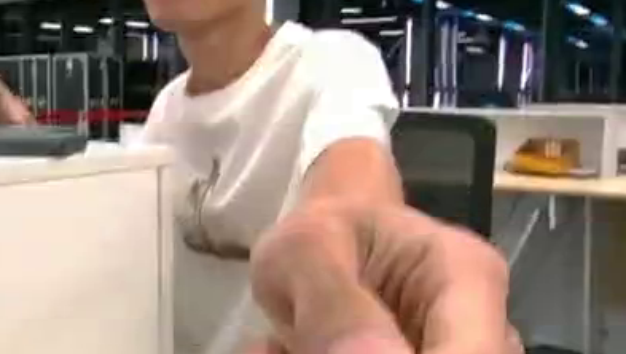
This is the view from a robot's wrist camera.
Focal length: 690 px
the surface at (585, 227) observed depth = 267 cm.
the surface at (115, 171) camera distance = 53 cm.
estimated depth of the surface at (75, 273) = 50 cm.
